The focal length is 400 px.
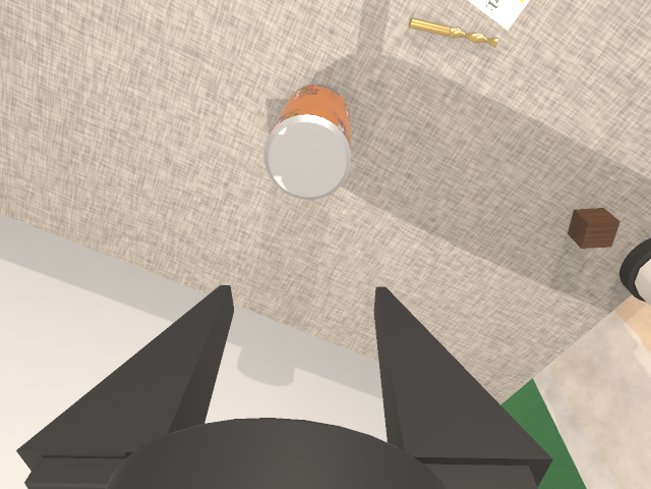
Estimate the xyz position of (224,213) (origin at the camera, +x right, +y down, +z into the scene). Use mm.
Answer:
(-117, -36, 460)

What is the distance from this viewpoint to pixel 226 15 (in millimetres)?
354

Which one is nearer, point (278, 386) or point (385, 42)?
point (385, 42)

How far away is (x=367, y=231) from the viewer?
0.47 metres

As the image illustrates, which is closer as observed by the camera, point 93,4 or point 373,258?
point 93,4

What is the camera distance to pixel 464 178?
0.42 m

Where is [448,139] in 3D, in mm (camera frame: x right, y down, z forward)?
(124, -107, 404)

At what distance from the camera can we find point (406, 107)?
389 mm

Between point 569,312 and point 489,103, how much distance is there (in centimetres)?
30.3

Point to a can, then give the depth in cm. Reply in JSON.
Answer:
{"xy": [310, 144], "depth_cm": 28.8}

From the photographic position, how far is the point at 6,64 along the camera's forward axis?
38.4cm

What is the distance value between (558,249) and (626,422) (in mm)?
319

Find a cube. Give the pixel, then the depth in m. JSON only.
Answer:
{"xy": [593, 227], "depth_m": 0.414}

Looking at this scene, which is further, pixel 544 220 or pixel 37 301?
pixel 37 301

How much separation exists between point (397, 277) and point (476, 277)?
97 mm

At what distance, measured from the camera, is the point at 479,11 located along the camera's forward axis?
0.34 meters

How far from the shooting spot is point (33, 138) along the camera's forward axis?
422 mm

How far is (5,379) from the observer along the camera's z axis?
0.45 m

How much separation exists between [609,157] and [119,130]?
505 mm
